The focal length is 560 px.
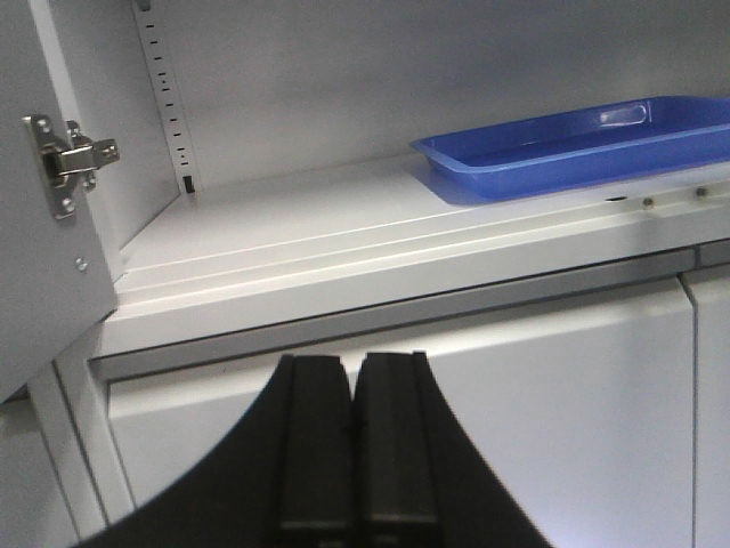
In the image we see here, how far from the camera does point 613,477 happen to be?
433mm

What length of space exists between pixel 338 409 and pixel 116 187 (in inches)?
20.17

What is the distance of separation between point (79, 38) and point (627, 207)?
19.03 inches

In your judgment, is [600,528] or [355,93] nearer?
[600,528]

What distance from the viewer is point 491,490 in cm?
7.7

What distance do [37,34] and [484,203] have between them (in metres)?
0.338

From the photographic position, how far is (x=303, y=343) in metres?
0.391

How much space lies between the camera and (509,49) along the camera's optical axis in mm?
785

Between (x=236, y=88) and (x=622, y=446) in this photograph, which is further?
(x=236, y=88)

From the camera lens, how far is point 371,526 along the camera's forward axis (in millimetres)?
70

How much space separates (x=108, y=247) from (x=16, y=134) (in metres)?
0.134

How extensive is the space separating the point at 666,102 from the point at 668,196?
1.108 feet

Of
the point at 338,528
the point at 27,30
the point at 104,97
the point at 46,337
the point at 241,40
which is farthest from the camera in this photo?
the point at 241,40

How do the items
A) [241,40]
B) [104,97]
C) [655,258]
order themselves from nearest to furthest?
[655,258] → [104,97] → [241,40]

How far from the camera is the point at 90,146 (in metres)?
0.367

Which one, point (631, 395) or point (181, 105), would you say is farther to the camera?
point (181, 105)

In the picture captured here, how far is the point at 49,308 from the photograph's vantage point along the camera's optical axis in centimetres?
31.2

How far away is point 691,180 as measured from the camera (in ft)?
1.424

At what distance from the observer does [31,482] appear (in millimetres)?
390

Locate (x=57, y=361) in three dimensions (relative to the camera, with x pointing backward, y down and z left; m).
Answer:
(-0.366, 0.072, 0.190)

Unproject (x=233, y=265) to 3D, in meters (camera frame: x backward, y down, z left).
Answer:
(-0.421, 0.011, 0.089)

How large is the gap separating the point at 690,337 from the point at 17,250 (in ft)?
1.429

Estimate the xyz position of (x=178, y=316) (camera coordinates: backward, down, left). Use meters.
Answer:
(-0.375, 0.044, 0.115)
